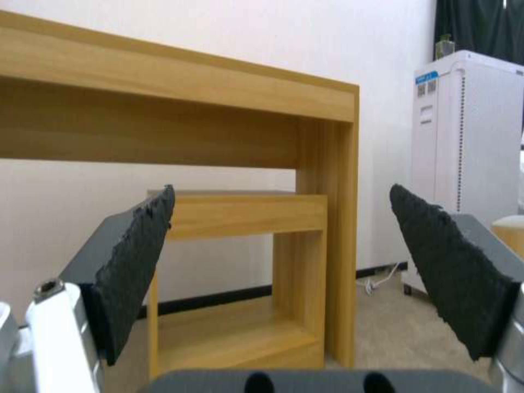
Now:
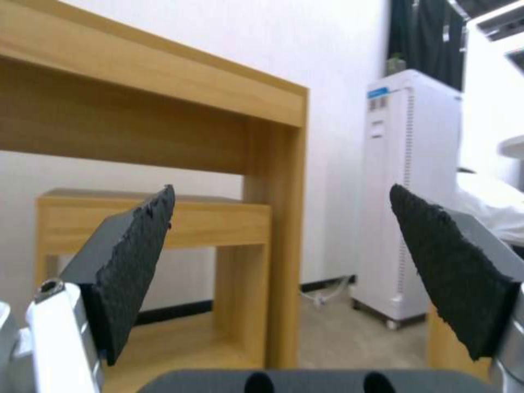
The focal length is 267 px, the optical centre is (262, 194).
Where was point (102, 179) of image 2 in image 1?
[174, 180]
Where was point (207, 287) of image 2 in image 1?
[266, 272]
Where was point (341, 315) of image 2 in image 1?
[393, 299]
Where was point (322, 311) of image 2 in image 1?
[373, 296]
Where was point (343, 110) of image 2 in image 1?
[388, 98]
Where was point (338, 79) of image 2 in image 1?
[383, 67]
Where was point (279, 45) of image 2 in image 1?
[322, 41]
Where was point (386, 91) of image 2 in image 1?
[435, 75]
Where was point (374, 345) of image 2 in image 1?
[429, 327]
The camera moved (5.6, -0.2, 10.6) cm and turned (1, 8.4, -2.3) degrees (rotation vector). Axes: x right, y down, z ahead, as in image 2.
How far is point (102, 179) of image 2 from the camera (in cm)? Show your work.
In image 1: (174, 180)
Lens distortion: small
Without the rotation = (174, 180) rotated by (-1, -8.4, 2.3) degrees = (129, 179)
Parallax in x = 129 − 102 = 27 px
Pixels from centre = 129 − 262 = -133 px
Depth = (focal length × move right − pixels from centre × move ahead) ÷ parallax = (267 × 5.6 − (-133) × 10.6) ÷ 27 = (1495.2 − (-1409.8)) ÷ 27 = 2905 ÷ 27 = 107.6 cm
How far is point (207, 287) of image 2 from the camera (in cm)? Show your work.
In image 1: (266, 272)
Lens distortion: small, but non-square pixels can throw off triangulation
Estimated depth ≈ 130.6 cm
